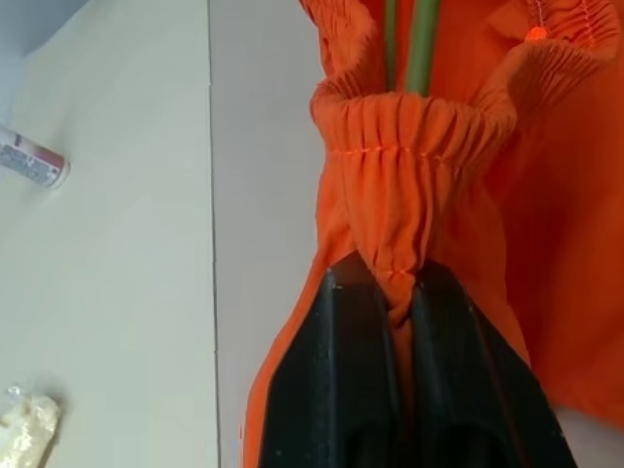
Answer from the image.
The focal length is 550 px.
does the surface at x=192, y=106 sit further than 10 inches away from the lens Yes.
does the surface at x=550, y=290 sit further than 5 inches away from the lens Yes.
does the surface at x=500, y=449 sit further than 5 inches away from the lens No.
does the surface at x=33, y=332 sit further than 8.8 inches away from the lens Yes.
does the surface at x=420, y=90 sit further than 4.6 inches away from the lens No.
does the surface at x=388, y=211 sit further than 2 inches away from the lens Yes.
